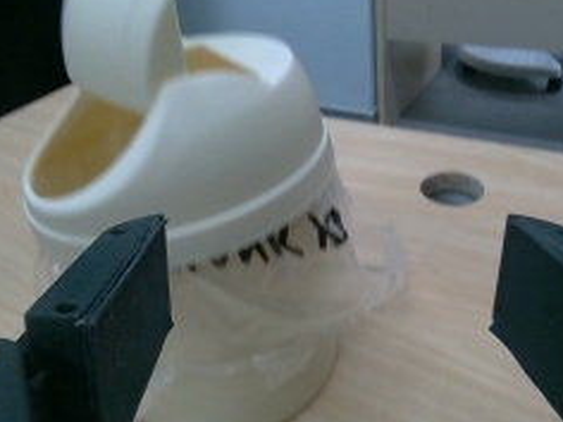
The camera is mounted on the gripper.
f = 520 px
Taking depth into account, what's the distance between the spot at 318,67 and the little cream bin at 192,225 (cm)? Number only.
159.4

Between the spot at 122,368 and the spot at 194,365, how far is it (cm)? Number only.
14.5

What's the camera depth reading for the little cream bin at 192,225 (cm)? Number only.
18.1

